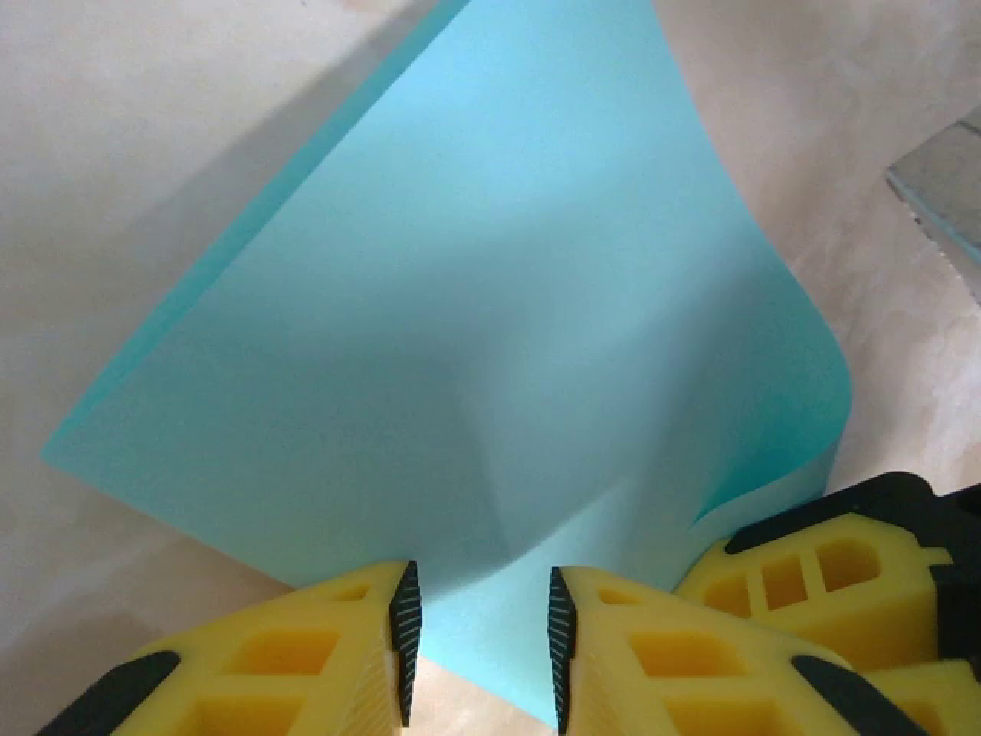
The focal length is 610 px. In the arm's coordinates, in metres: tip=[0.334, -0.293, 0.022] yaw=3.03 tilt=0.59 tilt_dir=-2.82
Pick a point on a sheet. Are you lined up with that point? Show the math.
Sheet: at (491, 307)
Going straight down, the gripper lands at: (466, 575)
Error right in the image ≈ 0.003 m
Error up in the image ≈ 0.044 m
Image right, in the arm's axes = (cos(yaw), sin(yaw)) = (cos(3.03), sin(3.03)) = (-0.994, 0.111)
Image up, in the arm's axes = (-sin(yaw), cos(yaw)) = (-0.111, -0.994)
Move = error right × image right + error up × image up = 0.003 × (-0.994, 0.111) + 0.044 × (-0.111, -0.994) = (-0.008, -0.043) m
Target = tip + move = (0.334, -0.293) + (-0.008, -0.043) = (0.326, -0.336) m
Length of the move = √((-0.008)² + (-0.043)²) = 0.044 m
Lined up (within 0.02 m)? 0.044 ≥ 0.02, so no
